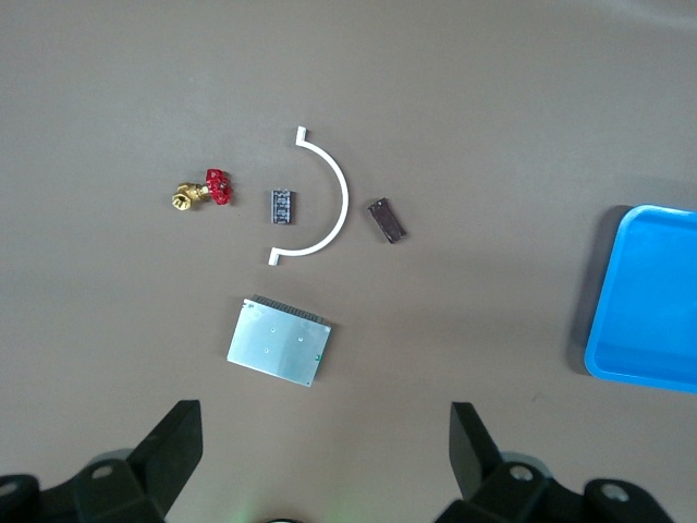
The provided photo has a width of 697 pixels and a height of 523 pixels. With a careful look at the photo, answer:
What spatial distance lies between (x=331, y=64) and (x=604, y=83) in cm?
38.4

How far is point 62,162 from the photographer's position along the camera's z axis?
0.603 meters

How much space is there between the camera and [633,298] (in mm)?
638

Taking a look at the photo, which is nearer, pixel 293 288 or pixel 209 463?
pixel 293 288

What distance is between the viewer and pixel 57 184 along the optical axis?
1.997 feet

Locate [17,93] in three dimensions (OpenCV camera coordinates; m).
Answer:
(-0.468, -0.242, 0.587)

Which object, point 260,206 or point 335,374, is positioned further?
point 335,374

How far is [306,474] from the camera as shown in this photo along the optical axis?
2.262 ft

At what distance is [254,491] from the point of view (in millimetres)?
695

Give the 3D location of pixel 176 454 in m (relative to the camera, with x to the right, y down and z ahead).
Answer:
(-0.055, 0.059, 0.132)

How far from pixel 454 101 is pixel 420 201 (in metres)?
0.145

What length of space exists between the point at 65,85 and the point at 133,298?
12.34 inches

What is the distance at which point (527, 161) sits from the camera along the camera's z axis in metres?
0.606

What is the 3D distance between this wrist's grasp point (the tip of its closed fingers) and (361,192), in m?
0.479

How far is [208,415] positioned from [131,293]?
0.743 feet

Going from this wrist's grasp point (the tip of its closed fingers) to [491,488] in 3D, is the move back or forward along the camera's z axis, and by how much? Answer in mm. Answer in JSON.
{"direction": "back", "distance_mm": 64}

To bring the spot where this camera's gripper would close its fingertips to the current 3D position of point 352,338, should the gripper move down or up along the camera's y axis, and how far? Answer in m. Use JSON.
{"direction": "down", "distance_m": 0.049}

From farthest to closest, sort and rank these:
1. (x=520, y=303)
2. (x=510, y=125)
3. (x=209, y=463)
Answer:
(x=209, y=463)
(x=520, y=303)
(x=510, y=125)

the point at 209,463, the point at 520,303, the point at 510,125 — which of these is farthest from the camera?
the point at 209,463

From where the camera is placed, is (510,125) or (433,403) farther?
(433,403)

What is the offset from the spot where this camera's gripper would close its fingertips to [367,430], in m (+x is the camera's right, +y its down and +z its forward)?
(0.035, 0.202, 0.512)

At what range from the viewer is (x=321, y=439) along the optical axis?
0.679 meters

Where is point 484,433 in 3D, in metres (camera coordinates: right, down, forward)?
(0.039, 0.049, 0.124)

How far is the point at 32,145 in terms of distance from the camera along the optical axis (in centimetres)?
59.9

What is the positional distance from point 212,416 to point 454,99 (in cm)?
60.5

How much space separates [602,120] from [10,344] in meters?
0.948

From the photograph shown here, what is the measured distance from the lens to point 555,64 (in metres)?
0.583
